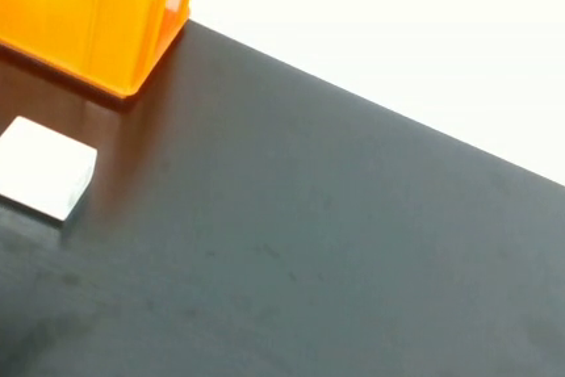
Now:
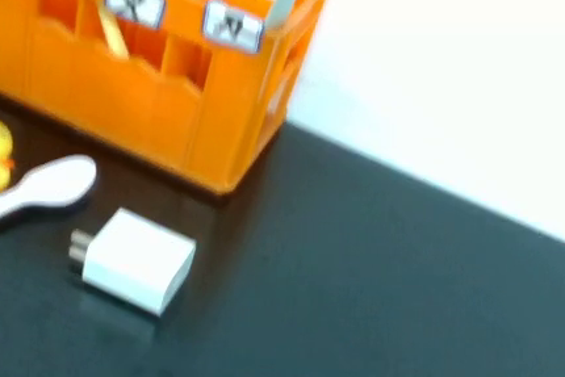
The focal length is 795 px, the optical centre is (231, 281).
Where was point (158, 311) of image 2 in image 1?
[62, 217]
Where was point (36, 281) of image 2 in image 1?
out of view
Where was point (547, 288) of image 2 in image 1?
[440, 182]
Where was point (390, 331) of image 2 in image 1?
[289, 229]
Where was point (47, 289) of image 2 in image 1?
out of view
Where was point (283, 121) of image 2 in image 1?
[186, 19]
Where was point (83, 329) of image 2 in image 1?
out of view
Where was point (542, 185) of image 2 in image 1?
[438, 82]
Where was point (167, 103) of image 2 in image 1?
[63, 3]
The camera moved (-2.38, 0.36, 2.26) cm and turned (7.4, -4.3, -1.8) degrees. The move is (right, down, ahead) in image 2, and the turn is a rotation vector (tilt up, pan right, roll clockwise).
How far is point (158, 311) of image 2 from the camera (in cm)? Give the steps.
Same point in image 1: (62, 217)
Lens distortion: small
Corrected for the turn = (62, 217) rotated by (-7.4, 4.3, 1.8) degrees = (124, 316)
Parallax in x = 124 - 158 = -34 px
Pixels from centre = 124 - 231 = -107 px
Depth = (focal length * move right - pixels from centre * move ahead) / parallax = (795 * (-2.38) - (-107) * 2.26) / (-34) = (-1892.1 - (-241.82)) / (-34) = -1650.28 / (-34) = 48.5 cm
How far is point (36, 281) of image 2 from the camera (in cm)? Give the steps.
Same point in image 1: out of view, so can't triangulate
Depth ~ 47.8 cm
